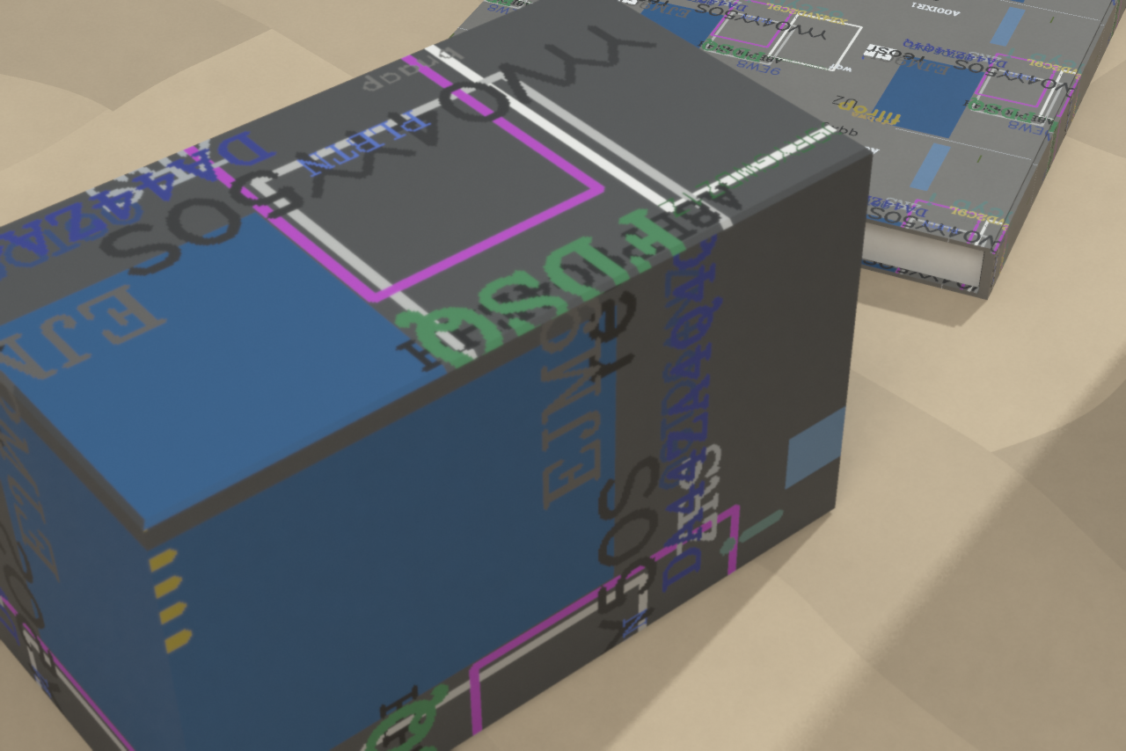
**Question:** Depth to point <790, 147>, please. Reply in plain English.
**Answer:** Relative to the camera, point <790, 147> sits at a depth of 12.3 inches.

**Question:** the depth at point <567, 321>? Reply in plain English.
**Answer:** The photo places point <567, 321> at a depth of 11.2 inches.

**Question:** Between point <515, 1> and point <1097, 648>, how far is it? Reply in plain English.
**Answer:** A string stretched from point <1097, 648> to point <515, 1> would measure 8.4 inches.

**Question:** How far does the camera sit from point <1097, 648>? Reply in plain English.
**Answer:** Relative to the camera, point <1097, 648> sits at a depth of 13.3 inches.

**Question:** Distance from point <790, 147> to point <567, 321>? Reply in plain English.
**Answer:** Point <790, 147> lies at a distance from point <567, 321> of about 2.0 inches.

**Question:** Answer this for the image: point <780, 420> closer to the camera than point <484, 18>?
**Answer:** yep

**Question:** If I'm looking through this camera, how far away is point <515, 1>? Reply in plain English.
**Answer:** The depth of point <515, 1> is 18.7 inches.

**Question:** How far is point <546, 281> from me, looking through this camera? Reply in plain English.
**Answer:** Point <546, 281> sits 11.3 inches from the camera.

